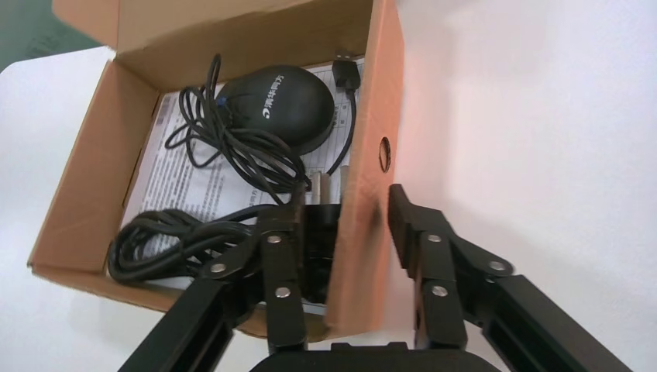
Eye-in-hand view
### Which would the camera see as farther away: the printed sheet at (182, 174) or the spot at (48, 137)?
the spot at (48, 137)

### What's the z-distance of the mouse at (274, 101) from the camera?
7.6 in

### I'm trying to tell which is farther from the camera, the spot at (579, 147) or the spot at (149, 328).
the spot at (149, 328)

### How far apart are the printed sheet at (182, 174) and the mouse at (274, 101) in real space, point to point?
4.6 in

### From where this photo was taken, how far away is the spot at (166, 261)?
8.3 in

